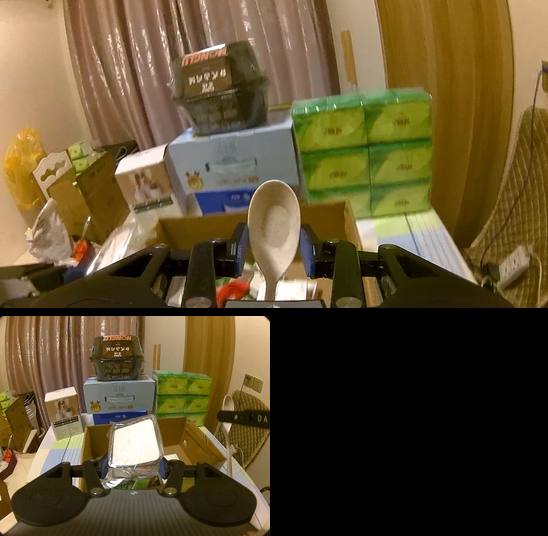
Measure the point at (55, 359) to the cardboard box located at (170, 451), straight line. Measure in centimeters.
140.7 cm.
Quick one: depth of the cardboard box located at (170, 451), in centimeters?
45.2 cm.
Would you say the point at (156, 349) is behind the point at (55, 359), depth-wise, from the camera's view?
No.
The point at (164, 407) closer than 100 cm to the lens?
Yes.
